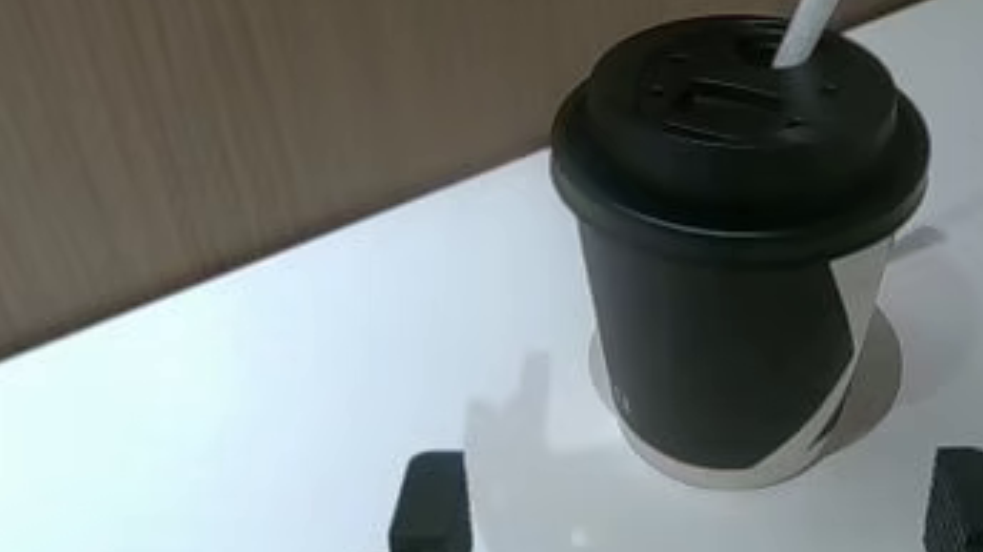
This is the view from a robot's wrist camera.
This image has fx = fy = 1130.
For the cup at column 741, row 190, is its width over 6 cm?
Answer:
Yes.
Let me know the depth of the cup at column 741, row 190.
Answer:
24.3 cm.
